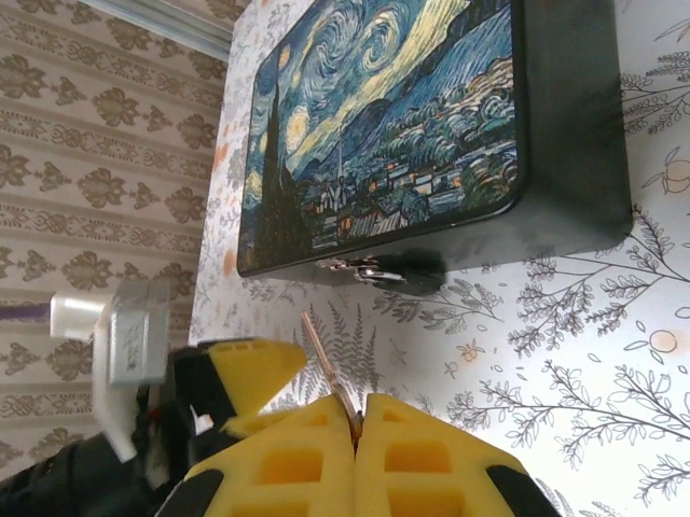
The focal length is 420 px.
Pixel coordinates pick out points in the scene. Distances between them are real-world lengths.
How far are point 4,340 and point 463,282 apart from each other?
69.5 cm

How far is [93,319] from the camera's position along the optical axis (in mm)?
193

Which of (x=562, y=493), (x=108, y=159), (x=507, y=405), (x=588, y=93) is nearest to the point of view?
(x=588, y=93)

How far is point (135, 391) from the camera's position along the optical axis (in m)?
0.196

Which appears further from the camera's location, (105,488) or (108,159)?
(108,159)

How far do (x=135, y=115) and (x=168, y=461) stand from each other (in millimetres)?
700

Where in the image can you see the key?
[325, 358]

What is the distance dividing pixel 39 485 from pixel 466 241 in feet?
0.736

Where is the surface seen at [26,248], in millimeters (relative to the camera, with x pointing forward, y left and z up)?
(638, 493, 15)

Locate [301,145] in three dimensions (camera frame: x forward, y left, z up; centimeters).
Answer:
(26.1, 2.9, 7.0)

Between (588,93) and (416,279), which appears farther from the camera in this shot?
(416,279)

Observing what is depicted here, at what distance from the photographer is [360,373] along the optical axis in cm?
31.9

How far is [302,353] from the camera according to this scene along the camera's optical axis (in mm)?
287

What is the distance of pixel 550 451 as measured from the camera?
7.70 inches

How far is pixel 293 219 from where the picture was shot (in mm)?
256

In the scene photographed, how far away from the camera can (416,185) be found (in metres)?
0.170

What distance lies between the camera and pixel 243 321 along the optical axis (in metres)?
0.518

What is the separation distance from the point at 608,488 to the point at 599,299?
0.259 ft
